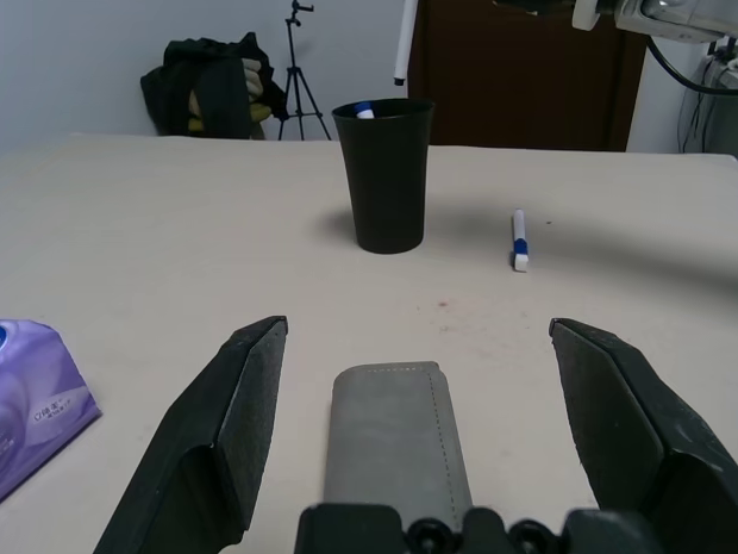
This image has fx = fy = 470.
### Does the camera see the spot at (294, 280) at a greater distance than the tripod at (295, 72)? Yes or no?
no

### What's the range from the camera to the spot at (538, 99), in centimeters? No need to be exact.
193 centimeters

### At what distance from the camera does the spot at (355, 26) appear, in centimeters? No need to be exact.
222 centimeters

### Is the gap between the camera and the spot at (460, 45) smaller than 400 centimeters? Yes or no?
yes

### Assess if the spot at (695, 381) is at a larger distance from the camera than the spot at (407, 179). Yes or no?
no

